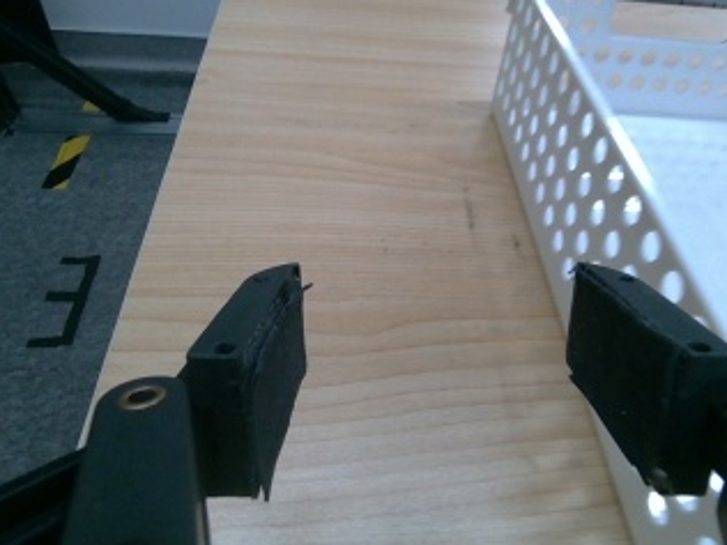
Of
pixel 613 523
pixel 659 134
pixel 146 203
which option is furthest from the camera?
pixel 146 203

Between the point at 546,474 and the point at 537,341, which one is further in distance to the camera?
the point at 537,341

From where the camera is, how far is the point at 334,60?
1.071ft

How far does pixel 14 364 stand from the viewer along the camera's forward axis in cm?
78.5

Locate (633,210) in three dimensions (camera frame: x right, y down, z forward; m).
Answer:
(0.080, -0.018, 0.143)

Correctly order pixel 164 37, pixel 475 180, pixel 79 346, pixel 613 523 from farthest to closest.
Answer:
pixel 164 37 → pixel 79 346 → pixel 475 180 → pixel 613 523

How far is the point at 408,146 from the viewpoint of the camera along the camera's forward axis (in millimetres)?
275

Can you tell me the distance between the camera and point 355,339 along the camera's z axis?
0.197 meters

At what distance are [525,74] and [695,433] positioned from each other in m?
0.207

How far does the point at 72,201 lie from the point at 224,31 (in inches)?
32.23

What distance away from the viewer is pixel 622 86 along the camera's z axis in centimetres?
29.5

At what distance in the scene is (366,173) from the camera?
0.846ft

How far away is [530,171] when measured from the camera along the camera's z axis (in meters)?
0.235

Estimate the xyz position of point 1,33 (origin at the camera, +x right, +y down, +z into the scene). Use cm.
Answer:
(-69.2, -45.9, 97.5)

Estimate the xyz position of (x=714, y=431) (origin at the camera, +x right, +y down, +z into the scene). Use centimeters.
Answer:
(5.0, 2.3, 6.9)

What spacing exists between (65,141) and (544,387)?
1216mm

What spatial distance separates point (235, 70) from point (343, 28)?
0.094 meters

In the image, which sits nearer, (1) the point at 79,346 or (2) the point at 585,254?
(2) the point at 585,254

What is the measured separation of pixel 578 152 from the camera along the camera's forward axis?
0.592 ft

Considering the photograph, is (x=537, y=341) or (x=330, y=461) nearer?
(x=330, y=461)

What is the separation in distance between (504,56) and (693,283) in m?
0.195

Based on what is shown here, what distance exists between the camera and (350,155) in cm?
26.7

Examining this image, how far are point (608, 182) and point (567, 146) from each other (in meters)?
0.037
